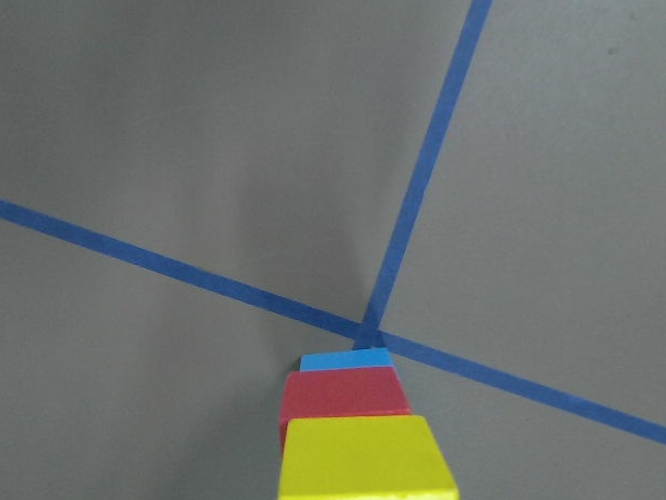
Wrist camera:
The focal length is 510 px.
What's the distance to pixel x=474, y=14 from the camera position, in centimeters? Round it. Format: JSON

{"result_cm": 27}

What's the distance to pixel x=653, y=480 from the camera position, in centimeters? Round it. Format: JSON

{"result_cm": 29}

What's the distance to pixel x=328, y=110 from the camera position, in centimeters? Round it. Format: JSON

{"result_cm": 27}

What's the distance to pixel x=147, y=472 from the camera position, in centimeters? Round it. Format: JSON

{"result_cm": 29}

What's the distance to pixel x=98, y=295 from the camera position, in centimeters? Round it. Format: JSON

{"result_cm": 28}

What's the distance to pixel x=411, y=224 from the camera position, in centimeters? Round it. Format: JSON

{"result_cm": 28}

